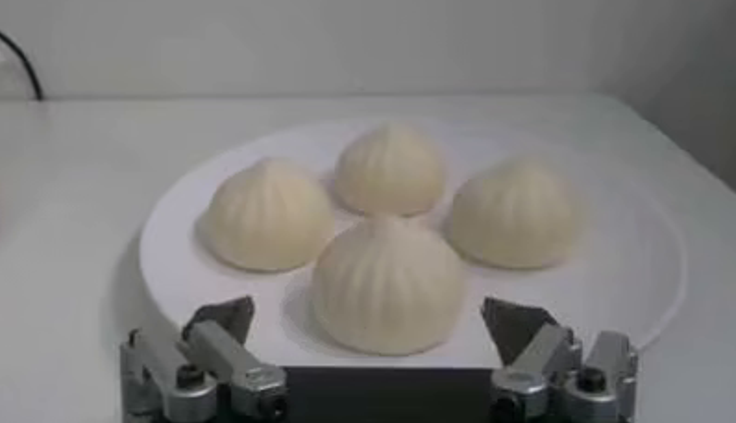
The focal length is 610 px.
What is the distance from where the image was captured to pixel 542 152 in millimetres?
464

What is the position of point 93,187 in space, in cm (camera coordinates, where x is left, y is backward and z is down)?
(21.5, -46.3, -1.9)

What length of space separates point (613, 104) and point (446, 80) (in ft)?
0.577

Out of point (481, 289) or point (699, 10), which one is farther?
point (699, 10)

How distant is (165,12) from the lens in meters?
0.609

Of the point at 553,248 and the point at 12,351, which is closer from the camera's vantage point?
the point at 12,351

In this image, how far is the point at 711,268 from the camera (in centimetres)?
37.6

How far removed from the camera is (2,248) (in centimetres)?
38.5

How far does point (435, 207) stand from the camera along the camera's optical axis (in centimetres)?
43.1

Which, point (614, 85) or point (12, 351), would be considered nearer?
point (12, 351)

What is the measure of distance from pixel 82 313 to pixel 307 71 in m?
0.391

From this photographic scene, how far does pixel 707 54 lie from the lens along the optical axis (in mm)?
656

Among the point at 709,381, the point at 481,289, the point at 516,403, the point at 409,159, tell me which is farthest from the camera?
the point at 409,159

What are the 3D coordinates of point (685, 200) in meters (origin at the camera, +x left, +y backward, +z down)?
(-0.233, -0.454, -0.009)

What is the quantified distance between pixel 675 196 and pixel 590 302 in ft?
0.593

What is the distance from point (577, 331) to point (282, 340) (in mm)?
147

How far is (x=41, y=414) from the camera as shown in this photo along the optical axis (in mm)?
270

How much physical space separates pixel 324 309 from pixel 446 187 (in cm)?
18.8

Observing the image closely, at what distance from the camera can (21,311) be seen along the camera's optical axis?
13.06 inches

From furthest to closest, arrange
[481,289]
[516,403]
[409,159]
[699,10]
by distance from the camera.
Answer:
1. [699,10]
2. [409,159]
3. [481,289]
4. [516,403]

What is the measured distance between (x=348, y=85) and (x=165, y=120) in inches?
7.82

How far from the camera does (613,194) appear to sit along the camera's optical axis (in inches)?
15.84

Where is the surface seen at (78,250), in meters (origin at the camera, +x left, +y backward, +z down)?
(0.188, -0.386, 0.025)
